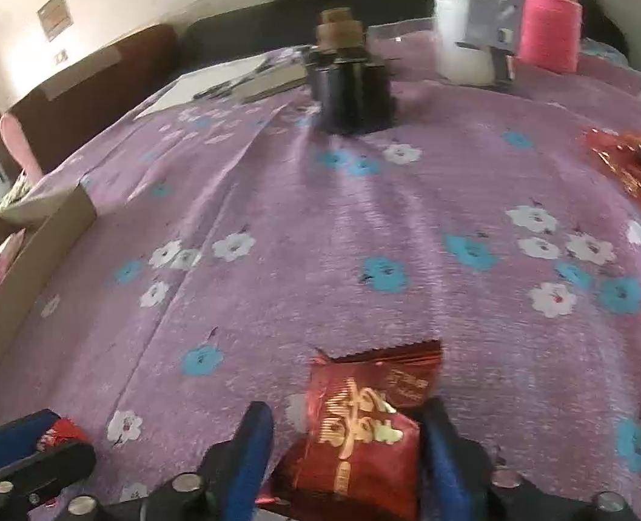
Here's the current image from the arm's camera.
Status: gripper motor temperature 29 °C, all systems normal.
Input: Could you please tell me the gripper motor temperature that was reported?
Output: The reported gripper motor temperature is 29 °C.
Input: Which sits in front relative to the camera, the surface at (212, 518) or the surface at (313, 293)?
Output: the surface at (212, 518)
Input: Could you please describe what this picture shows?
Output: A gripper holds a shiny dark red packet above a purple cloth patterned with white and blue flowers, with a black bottle, a pink spool and other items around it.
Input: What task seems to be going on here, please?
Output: Picking up or placing a small wrapped packet
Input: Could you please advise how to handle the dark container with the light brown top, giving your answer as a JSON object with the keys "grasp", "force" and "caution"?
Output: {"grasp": "around the sides of the dark body", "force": "gentle but firm", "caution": "keep it upright in case it holds liquid"}
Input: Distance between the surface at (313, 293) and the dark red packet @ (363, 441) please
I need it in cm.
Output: about 8.6 cm
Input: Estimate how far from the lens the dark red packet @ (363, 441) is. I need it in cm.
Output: about 9.7 cm
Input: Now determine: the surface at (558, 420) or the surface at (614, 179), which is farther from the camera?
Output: the surface at (614, 179)
